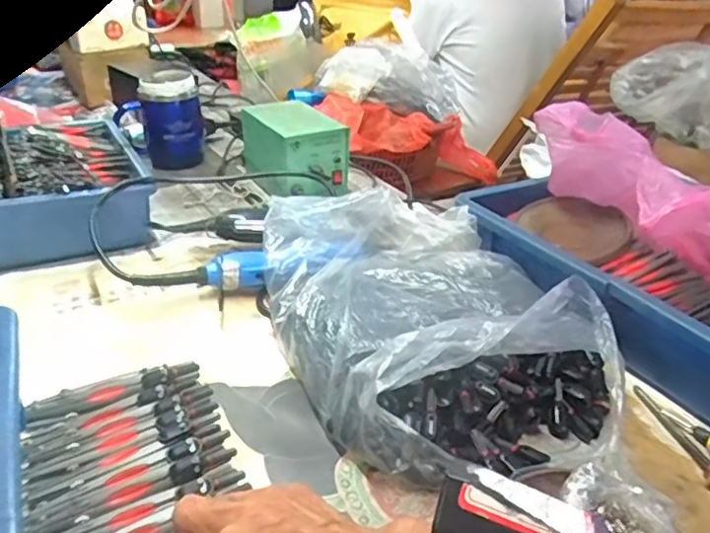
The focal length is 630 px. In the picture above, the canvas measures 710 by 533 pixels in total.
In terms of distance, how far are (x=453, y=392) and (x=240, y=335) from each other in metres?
0.209

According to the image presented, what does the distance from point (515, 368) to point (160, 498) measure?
26.7 cm

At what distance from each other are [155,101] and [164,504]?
2.171ft

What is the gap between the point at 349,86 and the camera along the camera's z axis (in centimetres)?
104.3

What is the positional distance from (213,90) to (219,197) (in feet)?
1.886

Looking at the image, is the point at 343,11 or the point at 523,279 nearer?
the point at 523,279

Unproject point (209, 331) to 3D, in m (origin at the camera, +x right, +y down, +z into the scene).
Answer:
(-0.132, 0.059, 0.570)

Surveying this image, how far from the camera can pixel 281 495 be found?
323mm

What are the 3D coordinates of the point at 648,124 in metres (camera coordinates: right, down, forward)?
(0.426, -0.206, 0.910)

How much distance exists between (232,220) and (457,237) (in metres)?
0.243

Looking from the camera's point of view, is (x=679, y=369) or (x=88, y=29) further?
(x=88, y=29)

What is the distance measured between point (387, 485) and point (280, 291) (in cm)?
22.7

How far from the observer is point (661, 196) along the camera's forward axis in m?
0.559

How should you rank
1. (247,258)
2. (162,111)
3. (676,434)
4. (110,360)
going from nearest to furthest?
(676,434) → (110,360) → (247,258) → (162,111)

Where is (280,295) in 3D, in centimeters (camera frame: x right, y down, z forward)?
(-6.9, 2.7, 58.2)

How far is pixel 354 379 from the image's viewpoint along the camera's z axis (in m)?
0.435

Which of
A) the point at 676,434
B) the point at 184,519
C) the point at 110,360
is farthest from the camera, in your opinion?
the point at 110,360

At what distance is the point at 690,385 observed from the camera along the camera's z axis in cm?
49.0

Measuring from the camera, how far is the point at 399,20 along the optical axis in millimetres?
1126

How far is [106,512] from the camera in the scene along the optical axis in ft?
1.239

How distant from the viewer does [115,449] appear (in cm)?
41.9

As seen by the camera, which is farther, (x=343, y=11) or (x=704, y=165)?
(x=343, y=11)

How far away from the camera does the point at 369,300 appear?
0.522 metres
